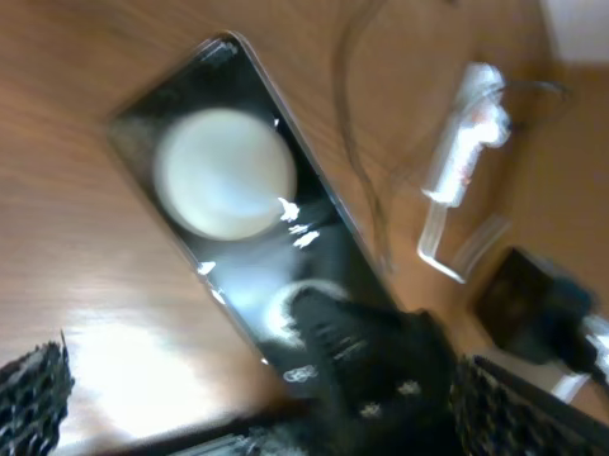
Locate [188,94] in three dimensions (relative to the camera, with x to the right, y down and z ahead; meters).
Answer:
(-0.045, -0.052, 0.157)

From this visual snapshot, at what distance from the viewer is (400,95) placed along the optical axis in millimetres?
498

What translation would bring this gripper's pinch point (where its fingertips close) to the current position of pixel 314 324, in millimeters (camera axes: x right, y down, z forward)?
(13, 10, 92)

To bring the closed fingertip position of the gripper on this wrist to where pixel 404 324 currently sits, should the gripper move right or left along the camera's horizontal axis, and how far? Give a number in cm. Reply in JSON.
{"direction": "right", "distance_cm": 5.5}

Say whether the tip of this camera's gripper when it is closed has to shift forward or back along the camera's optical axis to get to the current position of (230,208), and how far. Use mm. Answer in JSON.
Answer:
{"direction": "forward", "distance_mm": 77}

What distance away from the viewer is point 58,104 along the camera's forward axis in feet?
0.741

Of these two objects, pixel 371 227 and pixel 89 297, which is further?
pixel 371 227

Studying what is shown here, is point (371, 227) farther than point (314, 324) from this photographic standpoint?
Yes

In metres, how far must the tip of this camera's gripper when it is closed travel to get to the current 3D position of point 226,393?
0.367

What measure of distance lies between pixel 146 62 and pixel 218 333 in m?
0.247

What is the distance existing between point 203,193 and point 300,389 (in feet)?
0.359

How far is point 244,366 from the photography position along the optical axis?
0.435 meters

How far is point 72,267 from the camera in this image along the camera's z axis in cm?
26.1

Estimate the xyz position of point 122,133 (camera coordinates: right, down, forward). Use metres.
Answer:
(-0.075, -0.039, 0.163)

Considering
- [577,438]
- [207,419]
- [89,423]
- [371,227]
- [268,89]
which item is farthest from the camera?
[371,227]

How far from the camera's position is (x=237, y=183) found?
16.9 cm

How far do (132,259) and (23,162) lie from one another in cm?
10.0

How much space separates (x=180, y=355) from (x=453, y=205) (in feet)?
1.802

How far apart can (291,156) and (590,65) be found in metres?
1.035

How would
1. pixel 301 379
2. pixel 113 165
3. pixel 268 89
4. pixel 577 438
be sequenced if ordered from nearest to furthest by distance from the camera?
pixel 577 438
pixel 268 89
pixel 301 379
pixel 113 165

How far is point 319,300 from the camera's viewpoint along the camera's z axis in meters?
0.184

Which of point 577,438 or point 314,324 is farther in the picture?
point 314,324

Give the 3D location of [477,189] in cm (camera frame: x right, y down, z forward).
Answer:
(32.3, -7.3, 80.2)

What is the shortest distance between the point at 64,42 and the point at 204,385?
317mm

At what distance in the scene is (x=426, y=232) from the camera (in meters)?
0.684

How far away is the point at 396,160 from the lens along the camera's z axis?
540 millimetres

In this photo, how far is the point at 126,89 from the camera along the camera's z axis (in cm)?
25.2
